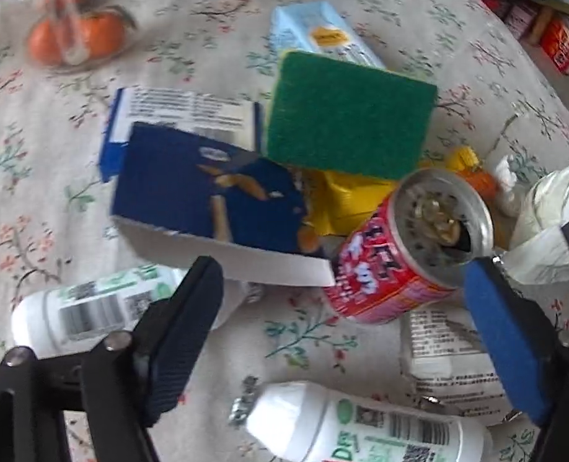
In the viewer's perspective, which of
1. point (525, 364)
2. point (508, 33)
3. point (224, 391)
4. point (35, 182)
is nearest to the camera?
point (525, 364)

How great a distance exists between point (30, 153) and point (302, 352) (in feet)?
0.67

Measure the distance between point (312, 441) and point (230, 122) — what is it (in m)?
0.17

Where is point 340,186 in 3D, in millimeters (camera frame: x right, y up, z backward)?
(32, 25, -214)

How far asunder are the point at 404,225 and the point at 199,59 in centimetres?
20.9

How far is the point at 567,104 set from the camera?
0.82 meters

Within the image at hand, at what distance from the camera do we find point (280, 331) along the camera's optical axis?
0.615 ft

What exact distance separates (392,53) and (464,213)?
21.6cm

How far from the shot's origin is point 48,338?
134 mm

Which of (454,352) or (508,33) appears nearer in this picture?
(454,352)

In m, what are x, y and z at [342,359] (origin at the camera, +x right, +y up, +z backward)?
(0.027, -0.066, -0.185)

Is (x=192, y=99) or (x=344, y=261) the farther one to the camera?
(x=192, y=99)

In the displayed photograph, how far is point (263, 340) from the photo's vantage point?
0.18 meters

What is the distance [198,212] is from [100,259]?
8.3cm

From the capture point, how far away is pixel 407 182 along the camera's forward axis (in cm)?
13.1

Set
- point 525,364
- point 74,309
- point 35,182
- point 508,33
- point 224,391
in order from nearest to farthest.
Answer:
point 525,364 → point 74,309 → point 224,391 → point 35,182 → point 508,33

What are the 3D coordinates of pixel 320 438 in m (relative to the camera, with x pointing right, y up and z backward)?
(0.011, -0.083, -0.135)

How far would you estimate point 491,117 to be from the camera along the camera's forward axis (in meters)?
0.28

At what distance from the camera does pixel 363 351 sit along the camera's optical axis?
187 millimetres

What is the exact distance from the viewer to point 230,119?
210 mm

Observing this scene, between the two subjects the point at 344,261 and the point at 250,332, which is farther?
the point at 250,332

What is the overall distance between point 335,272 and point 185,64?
0.19 meters

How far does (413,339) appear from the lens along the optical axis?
0.19m
